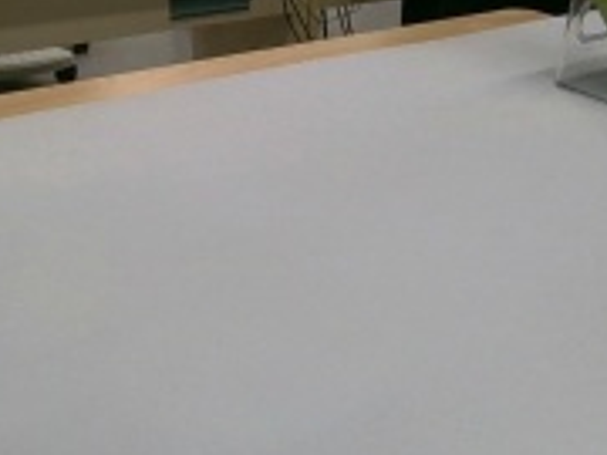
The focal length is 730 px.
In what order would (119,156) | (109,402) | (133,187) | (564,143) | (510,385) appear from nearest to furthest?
(109,402)
(510,385)
(133,187)
(119,156)
(564,143)

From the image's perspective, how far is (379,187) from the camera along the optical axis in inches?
15.02

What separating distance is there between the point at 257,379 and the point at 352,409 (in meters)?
0.033

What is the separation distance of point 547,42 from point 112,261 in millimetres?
464

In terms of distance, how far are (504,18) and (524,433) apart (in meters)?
0.583

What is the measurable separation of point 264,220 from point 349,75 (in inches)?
8.53

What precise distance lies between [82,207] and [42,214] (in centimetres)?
1.9

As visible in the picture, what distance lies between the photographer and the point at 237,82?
506mm

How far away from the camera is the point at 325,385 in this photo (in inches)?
9.95

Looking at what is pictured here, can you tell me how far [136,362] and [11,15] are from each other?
1.335 metres

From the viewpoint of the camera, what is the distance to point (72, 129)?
16.49 inches

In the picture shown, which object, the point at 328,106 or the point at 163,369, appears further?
the point at 328,106

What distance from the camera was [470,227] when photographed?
351 mm

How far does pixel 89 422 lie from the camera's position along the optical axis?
9.05 inches

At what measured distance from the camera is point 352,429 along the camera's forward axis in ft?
0.779

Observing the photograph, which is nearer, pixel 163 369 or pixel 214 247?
pixel 163 369

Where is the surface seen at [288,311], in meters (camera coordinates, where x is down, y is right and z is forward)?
(0.032, -0.007, 0.286)

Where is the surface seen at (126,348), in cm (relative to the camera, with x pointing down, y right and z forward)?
(4.3, -6.4, 26.1)

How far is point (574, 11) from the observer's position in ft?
1.649

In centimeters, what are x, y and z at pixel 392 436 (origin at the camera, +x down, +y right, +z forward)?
(6.4, 2.7, 23.6)

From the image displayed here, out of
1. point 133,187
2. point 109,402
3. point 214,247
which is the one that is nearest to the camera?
point 109,402

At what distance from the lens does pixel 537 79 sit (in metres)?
0.542

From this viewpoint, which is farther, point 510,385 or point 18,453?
point 510,385
